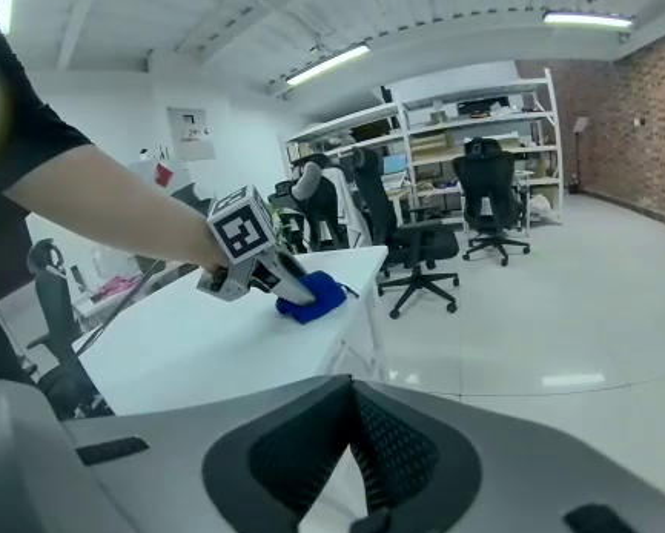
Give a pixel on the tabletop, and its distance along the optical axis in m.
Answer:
(208, 331), 0.406 m

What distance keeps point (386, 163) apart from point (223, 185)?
1929 millimetres

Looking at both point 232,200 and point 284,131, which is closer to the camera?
point 232,200

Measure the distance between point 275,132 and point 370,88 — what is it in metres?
1.75

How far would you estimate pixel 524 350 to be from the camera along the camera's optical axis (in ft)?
3.09

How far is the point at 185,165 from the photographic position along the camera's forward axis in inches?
68.30

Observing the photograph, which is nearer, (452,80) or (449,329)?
(449,329)

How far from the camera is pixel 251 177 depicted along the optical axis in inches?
117.76

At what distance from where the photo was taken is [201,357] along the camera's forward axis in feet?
1.08

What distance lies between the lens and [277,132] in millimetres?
3477

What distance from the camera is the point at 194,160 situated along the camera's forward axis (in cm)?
213.8

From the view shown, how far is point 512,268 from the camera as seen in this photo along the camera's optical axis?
1.66 metres

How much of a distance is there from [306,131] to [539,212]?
3584 mm

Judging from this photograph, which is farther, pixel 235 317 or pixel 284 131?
pixel 284 131

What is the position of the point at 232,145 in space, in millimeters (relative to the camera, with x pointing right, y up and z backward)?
(-1262, 1487, -2587)

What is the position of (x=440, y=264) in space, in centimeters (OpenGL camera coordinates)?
(104.2, 1.3, -209.8)

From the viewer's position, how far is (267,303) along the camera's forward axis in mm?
462

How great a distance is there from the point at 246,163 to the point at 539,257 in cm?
358.3
